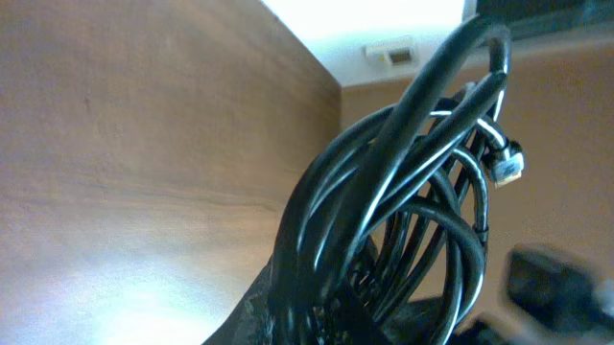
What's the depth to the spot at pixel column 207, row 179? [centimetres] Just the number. 46.9
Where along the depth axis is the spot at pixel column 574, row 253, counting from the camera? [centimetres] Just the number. 77.4
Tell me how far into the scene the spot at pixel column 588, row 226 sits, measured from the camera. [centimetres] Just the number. 76.8
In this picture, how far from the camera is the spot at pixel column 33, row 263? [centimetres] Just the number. 27.1
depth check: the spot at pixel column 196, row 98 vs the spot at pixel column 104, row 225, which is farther spot at pixel column 196, row 98
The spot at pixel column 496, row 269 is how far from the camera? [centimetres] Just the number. 83.1
